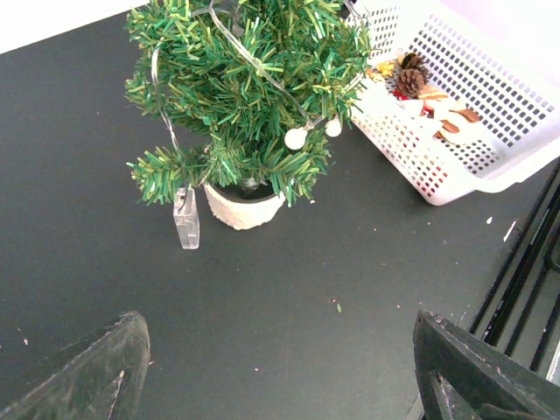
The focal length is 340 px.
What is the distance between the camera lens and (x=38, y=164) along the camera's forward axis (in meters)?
0.41

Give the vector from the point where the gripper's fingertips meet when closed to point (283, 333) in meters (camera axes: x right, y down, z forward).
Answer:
(0.003, 0.092, 0.261)

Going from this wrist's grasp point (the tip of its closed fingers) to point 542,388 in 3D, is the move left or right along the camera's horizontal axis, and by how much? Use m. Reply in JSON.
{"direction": "right", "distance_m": 0.043}

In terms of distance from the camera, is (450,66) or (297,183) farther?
(450,66)

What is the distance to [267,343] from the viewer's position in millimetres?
350

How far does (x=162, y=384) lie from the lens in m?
0.32

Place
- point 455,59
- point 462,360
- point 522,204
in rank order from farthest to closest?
1. point 455,59
2. point 522,204
3. point 462,360

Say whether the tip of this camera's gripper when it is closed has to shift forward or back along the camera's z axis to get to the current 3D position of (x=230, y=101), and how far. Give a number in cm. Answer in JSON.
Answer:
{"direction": "forward", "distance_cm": 12.7}

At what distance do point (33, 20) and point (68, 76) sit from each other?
101mm

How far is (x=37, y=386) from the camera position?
0.197ft

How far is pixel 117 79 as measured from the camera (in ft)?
1.65

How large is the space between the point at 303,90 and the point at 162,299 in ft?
0.85

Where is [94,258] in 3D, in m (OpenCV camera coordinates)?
(-0.199, 0.049, 0.366)

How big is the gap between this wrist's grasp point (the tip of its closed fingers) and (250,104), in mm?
158

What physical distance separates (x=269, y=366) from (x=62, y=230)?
0.27 m

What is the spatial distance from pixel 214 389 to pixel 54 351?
0.15 metres

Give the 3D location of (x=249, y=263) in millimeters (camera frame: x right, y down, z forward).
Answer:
(-34, 57, 391)

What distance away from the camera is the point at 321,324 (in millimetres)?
369

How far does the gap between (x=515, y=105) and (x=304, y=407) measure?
0.52m

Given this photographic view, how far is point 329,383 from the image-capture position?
0.34 meters

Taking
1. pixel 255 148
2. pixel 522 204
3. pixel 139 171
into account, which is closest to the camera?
pixel 139 171

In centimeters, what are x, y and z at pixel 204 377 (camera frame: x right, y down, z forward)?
(-7.2, 15.7, 32.6)

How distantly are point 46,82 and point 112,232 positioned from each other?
10.48 inches

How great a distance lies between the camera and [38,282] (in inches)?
13.60

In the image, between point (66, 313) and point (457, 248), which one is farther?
point (457, 248)

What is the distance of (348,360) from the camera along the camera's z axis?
353mm
